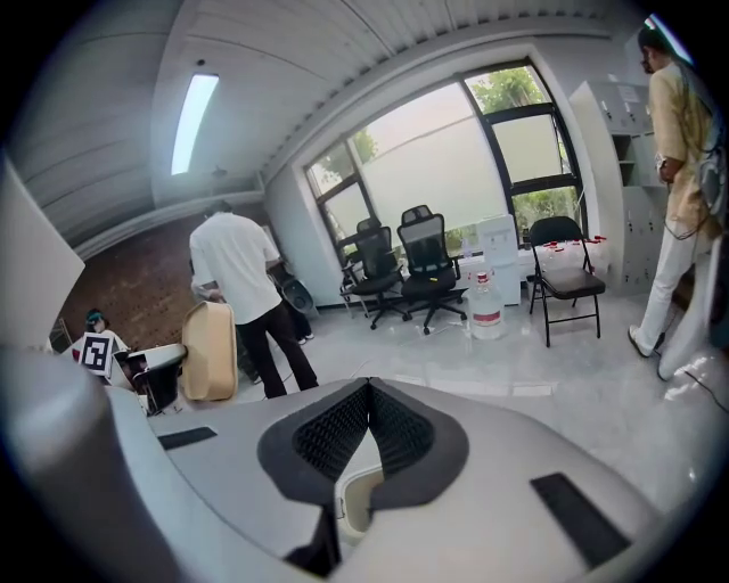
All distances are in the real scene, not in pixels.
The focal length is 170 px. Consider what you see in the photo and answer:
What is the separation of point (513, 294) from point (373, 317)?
1.570 metres

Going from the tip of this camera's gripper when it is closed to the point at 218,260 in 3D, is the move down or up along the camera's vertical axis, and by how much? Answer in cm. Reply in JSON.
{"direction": "up", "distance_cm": 24.1}

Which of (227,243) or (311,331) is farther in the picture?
(311,331)

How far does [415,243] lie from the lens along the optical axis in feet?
5.560

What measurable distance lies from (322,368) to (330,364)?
8.5 cm

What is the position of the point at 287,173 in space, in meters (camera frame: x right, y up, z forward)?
(-1.283, 1.916, 2.239)

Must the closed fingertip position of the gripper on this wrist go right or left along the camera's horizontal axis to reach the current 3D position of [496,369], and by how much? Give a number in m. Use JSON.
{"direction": "right", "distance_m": 0.798}

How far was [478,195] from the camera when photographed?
60.68 inches

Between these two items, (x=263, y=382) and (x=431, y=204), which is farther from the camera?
(x=431, y=204)

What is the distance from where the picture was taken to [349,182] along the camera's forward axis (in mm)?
2181

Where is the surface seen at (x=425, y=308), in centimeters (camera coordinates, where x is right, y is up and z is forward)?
(58.6, -13.9, 172.5)

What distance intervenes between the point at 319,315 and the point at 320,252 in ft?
3.667

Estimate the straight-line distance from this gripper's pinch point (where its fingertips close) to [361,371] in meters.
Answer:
1.359

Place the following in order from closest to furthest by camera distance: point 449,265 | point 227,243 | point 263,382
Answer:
point 227,243
point 263,382
point 449,265

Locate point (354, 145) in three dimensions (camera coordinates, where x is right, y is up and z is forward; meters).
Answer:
(-0.191, 2.039, 1.902)

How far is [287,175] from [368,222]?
164.9 cm

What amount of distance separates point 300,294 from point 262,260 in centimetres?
103.5

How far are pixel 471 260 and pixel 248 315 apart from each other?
211.8 cm

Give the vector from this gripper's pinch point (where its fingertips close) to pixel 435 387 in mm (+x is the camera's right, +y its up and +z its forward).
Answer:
(424, -528, 851)

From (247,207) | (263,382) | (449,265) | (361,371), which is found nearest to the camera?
(263,382)

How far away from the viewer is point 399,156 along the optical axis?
1.746m

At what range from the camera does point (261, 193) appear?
237.4 cm

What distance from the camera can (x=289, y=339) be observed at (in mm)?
1089

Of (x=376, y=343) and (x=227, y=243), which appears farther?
(x=376, y=343)

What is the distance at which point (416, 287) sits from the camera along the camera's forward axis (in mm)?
1464

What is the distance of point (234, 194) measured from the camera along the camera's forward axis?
197.6cm

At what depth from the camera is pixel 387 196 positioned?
2050 mm
